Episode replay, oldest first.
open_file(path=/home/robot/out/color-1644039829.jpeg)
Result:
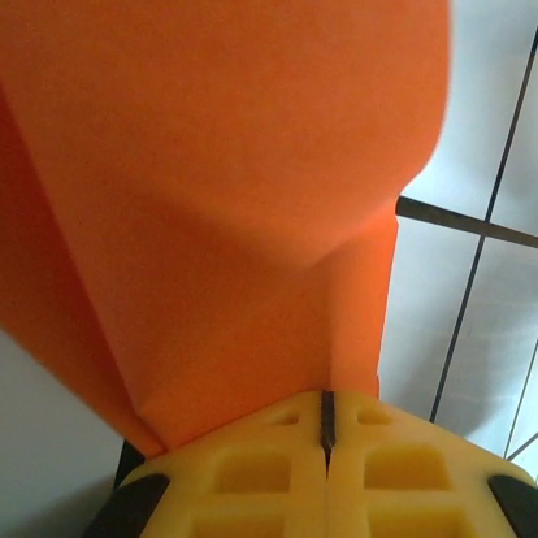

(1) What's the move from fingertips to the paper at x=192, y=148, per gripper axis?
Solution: 1.6 cm to the left, then 5.4 cm up, then 1.0 cm back.
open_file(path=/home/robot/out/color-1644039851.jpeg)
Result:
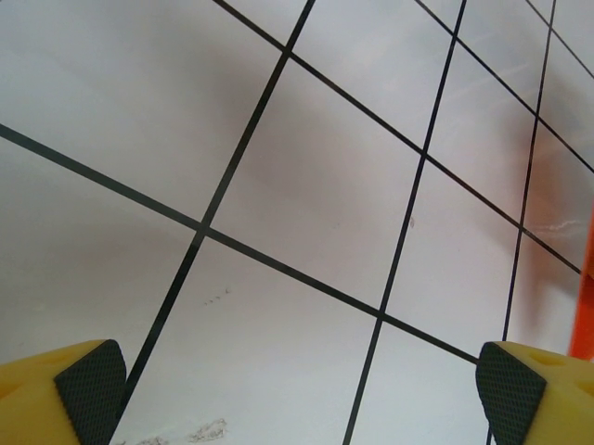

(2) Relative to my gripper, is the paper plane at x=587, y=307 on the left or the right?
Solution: Right.
